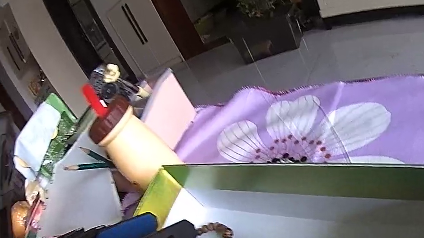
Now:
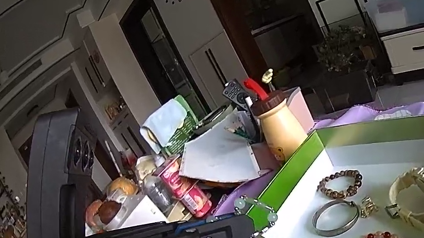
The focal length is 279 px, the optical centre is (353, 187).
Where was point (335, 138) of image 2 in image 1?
[195, 178]
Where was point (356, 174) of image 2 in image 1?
[227, 237]
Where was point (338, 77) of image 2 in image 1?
[258, 24]
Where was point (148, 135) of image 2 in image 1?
[20, 163]
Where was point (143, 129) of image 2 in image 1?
[13, 158]
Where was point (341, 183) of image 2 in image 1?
out of view
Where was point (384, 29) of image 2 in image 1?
out of view
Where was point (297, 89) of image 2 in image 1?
[167, 73]
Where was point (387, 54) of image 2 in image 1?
out of view
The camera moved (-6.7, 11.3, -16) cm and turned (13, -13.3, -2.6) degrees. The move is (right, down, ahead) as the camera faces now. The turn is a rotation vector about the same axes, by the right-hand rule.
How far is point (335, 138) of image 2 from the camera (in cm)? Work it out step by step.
Same point in image 1: (195, 178)
Lens distortion: too large to triangulate
Estimated depth: about 40.6 cm
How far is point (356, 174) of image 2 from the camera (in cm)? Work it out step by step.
Same point in image 1: (227, 237)
Lens distortion: too large to triangulate
Estimated depth: about 39.4 cm
